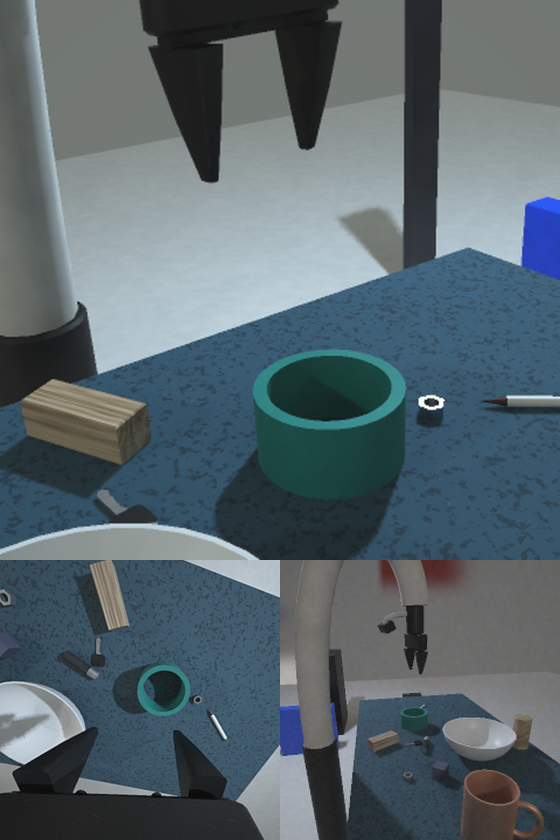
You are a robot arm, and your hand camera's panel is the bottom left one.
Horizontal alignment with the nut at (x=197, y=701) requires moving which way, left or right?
right
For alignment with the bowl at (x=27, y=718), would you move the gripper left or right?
left
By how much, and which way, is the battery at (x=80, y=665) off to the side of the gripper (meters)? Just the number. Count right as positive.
-0.116
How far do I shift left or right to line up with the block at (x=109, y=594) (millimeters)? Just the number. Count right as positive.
-49
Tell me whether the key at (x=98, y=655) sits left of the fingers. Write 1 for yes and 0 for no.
1
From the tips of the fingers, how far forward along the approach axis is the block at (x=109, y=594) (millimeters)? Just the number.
163
